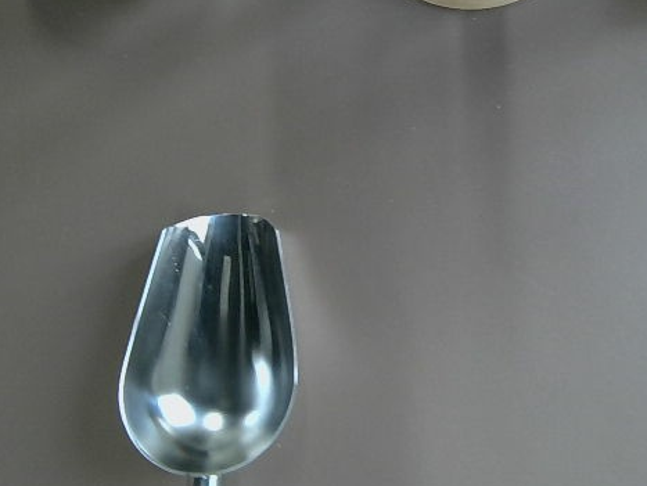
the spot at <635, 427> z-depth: 0.330 m
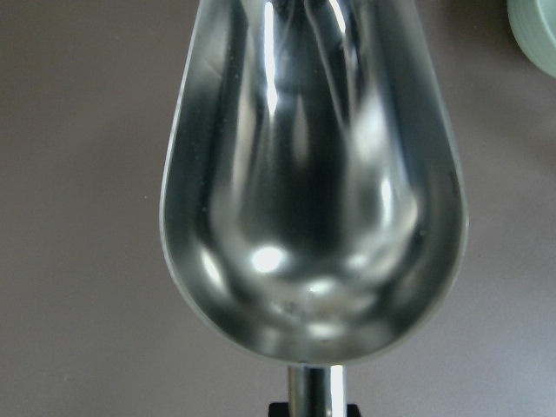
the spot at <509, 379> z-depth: 0.355 m
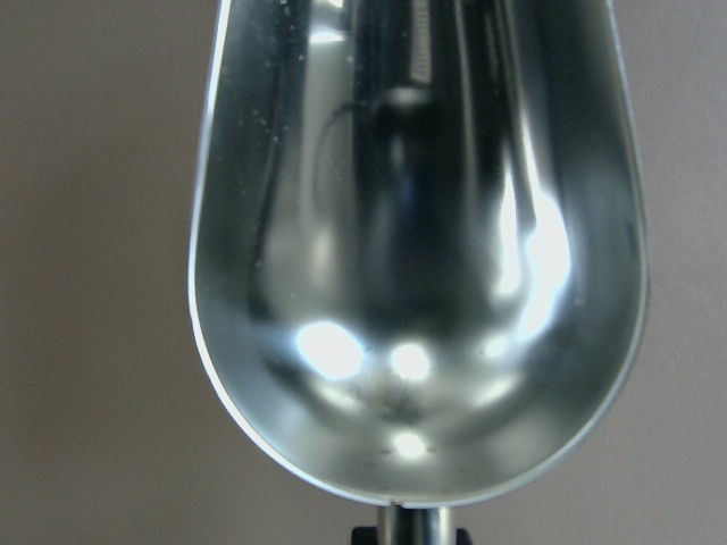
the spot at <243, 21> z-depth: 0.139 m
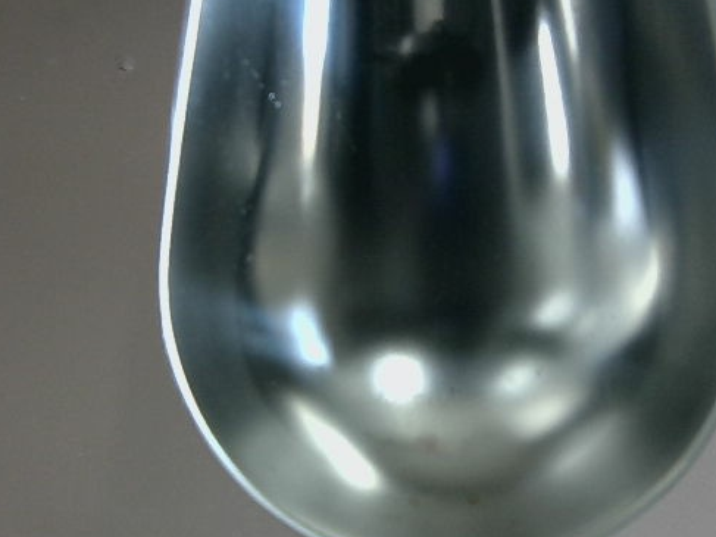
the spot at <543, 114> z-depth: 0.155 m
